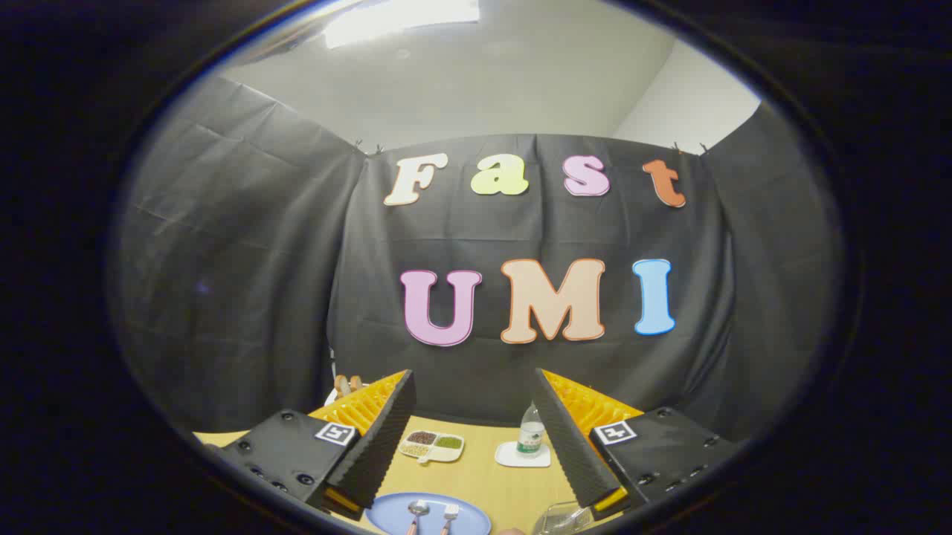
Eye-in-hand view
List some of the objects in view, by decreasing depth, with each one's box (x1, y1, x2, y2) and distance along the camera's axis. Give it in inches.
orange letter: [384, 153, 448, 206]; 41.4 in
purple letter: [400, 270, 482, 346]; 35.0 in
purple letter: [563, 155, 610, 196]; 34.8 in
orange letter: [501, 259, 605, 344]; 31.5 in
orange letter: [643, 160, 686, 208]; 31.3 in
blue letter: [633, 259, 675, 335]; 25.9 in
plastic bottle: [516, 403, 544, 458]; 17.8 in
white divided tray: [398, 429, 465, 463]; 17.4 in

